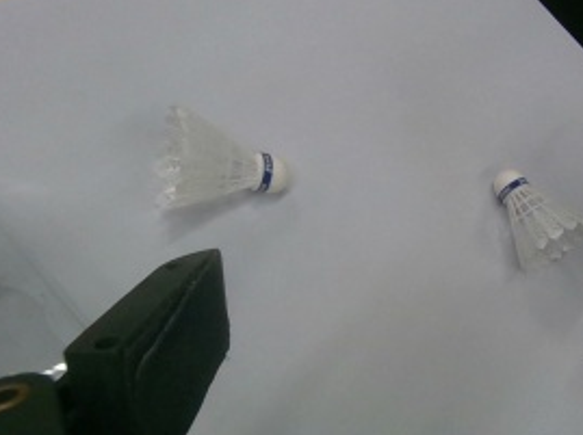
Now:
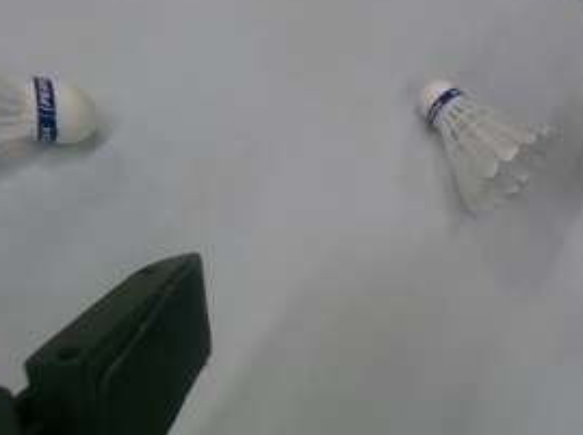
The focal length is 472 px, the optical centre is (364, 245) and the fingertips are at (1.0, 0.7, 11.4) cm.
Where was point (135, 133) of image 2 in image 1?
[308, 188]
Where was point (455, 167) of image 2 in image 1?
[515, 234]
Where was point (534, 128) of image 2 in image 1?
[576, 218]
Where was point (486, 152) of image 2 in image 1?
[539, 229]
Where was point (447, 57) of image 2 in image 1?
[519, 148]
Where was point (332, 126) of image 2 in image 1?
[431, 195]
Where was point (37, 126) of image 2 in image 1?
[260, 183]
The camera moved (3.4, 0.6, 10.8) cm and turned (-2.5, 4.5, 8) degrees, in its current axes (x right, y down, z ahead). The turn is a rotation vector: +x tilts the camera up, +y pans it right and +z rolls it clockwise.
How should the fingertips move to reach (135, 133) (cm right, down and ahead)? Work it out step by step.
Same point in image 1: (308, 188)
Lens distortion: small
Without the rotation = (308, 188) rotated by (2.5, -4.5, -8) degrees = (261, 177)
Shift in x = 261 - 135 = 126 px
Pixels from centre = 261 - 364 = -103 px
Depth = (focal length * move right - pixels from centre * move ahead) / shift = (472 * 3.4 - (-103) * 10.8) / 126 = (1604.8 - (-1112.4)) / 126 = 2717.2 / 126 = 21.6 cm
Right of the camera = (x - centre x) * depth / focal length = (135 - 364) * 21.6 / 472 = -10.5 cm
Down from the camera = (y - centre y) * depth / focal length = (133 - 245) * 21.6 / 472 = -5.1 cm
From the fingertips = (right, down, depth) - fingertips = (-10.5, -5.1, 21.6) - (1.0, 0.7, 11.4) = (-11.5, -5.8, 10.2) cm
Between the fingers? no
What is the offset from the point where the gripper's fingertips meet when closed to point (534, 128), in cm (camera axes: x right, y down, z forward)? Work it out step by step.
Same point in image 1: (576, 218)
Lens distortion: small
Without the rotation = (576, 218) rotated by (2.5, -4.5, -8) degrees = (527, 172)
Shift in y = 172 - 128 = 44 px
Pixels from centre = 172 - 245 = -73 px
Depth = (focal length * move down - pixels from centre * move ahead) / shift = (472 * 0.6 - (-73) * 10.8) / 44 = (283.2 - (-788.4)) / 44 = 1071.6 / 44 = 24.4 cm
Right of the camera = (x - centre x) * depth / focal length = (534 - 364) * 24.4 / 472 = 8.8 cm
Down from the camera = (y - centre y) * depth / focal length = (128 - 245) * 24.4 / 472 = -6.0 cm
From the fingertips = (right, down, depth) - fingertips = (8.8, -6.0, 24.4) - (1.0, 0.7, 11.4) = (7.8, -6.7, 13.0) cm
Between the fingers? no
